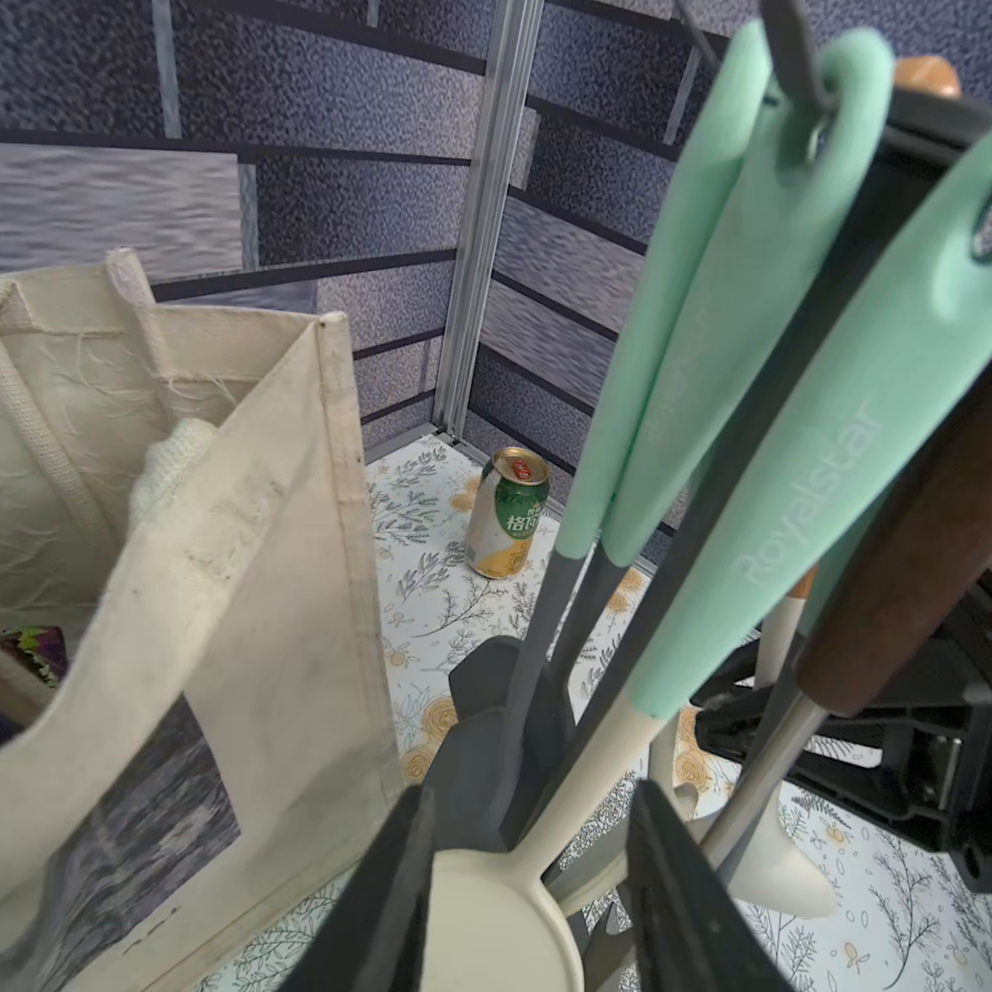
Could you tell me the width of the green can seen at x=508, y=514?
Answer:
~0.064 m
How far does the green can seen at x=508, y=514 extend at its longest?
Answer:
~0.124 m
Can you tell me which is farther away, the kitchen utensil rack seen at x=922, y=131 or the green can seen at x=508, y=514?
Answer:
The green can
